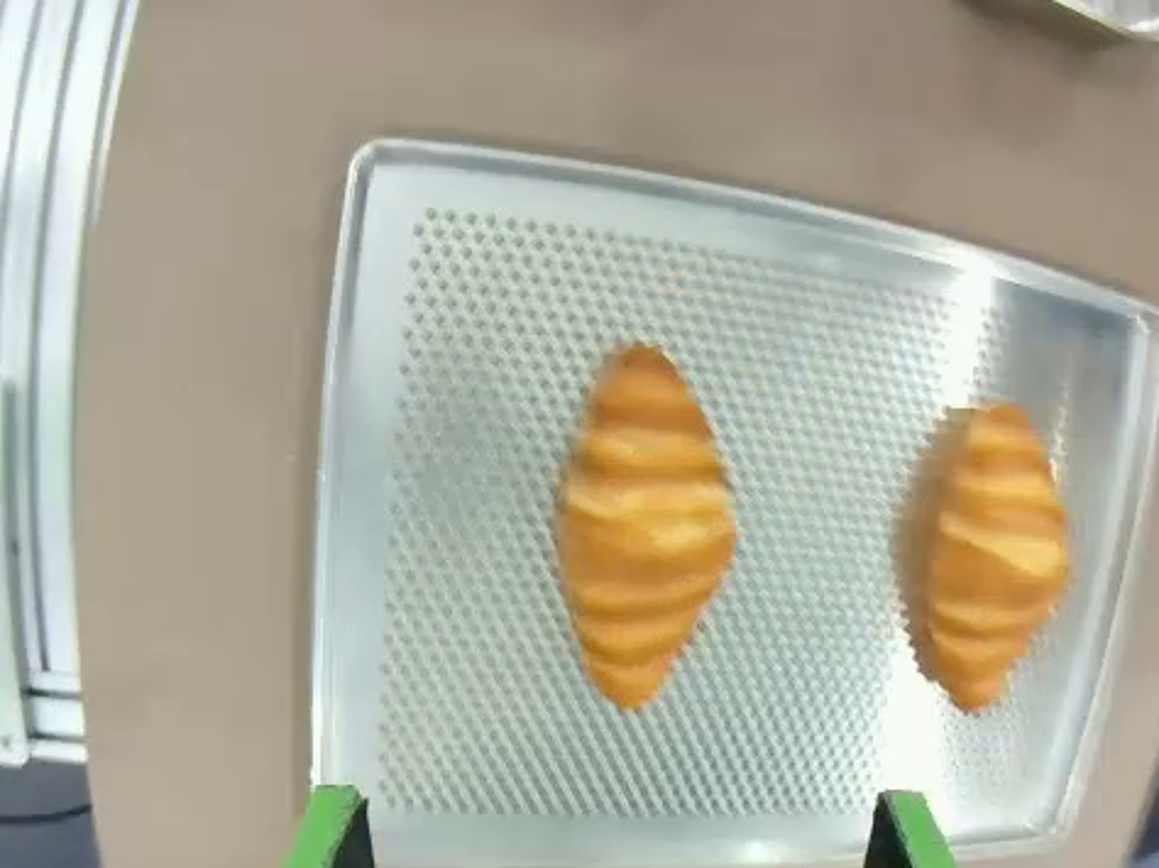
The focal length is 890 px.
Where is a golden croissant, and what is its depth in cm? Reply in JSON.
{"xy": [649, 539], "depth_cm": 33.0}
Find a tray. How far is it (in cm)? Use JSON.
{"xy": [822, 331], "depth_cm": 37.5}
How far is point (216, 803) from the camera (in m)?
0.371
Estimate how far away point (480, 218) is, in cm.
33.8
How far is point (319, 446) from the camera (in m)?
0.347
